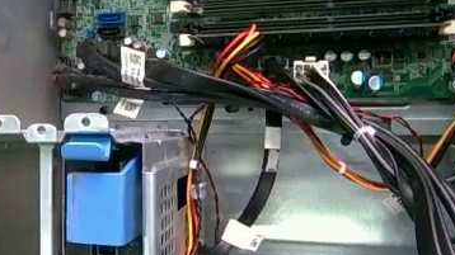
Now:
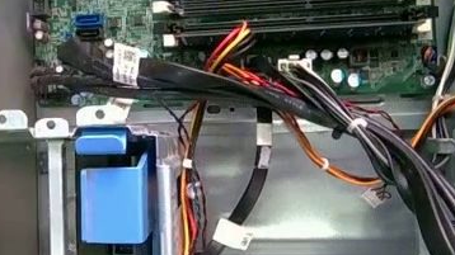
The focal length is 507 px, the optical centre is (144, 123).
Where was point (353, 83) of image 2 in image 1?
[375, 85]
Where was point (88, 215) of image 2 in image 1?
[73, 216]
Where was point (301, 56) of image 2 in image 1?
[319, 57]
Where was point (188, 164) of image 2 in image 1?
[194, 165]
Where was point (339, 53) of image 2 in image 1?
[361, 55]
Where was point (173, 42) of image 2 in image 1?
[189, 42]
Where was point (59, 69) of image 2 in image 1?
[81, 66]
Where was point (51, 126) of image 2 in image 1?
[41, 131]
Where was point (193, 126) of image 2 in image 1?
[202, 127]
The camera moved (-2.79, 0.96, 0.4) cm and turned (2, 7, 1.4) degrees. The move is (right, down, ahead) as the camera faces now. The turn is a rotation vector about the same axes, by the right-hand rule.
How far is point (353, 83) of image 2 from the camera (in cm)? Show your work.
Same point in image 1: (375, 85)
Lens distortion: small
Corrected for the turn = (375, 85) rotated by (-2, -7, -1.4) degrees = (303, 99)
Disparity in x = 303 - 353 = -50 px
Pixels from centre = 303 - 144 = 159 px
Depth = (focal length * move right - pixels from centre * move ahead) / disparity = (507 * (-2.79) - 159 * 0.4) / (-50) = (-1414.53 - 63.6) / (-50) = -1478.13 / (-50) = 29.6 cm
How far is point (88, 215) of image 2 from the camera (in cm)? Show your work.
Same point in image 1: (73, 216)
Lens distortion: small
Corrected for the turn = (73, 216) rotated by (-2, -7, -1.4) degrees = (10, 240)
Disparity in x = 10 - 88 = -78 px
Pixels from centre = 10 - 144 = -134 px
Depth = (focal length * move right - pixels from centre * move ahead) / disparity = (507 * (-2.79) - (-134) * 0.4) / (-78) = (-1414.53 - (-53.6)) / (-78) = -1360.93 / (-78) = 17.4 cm
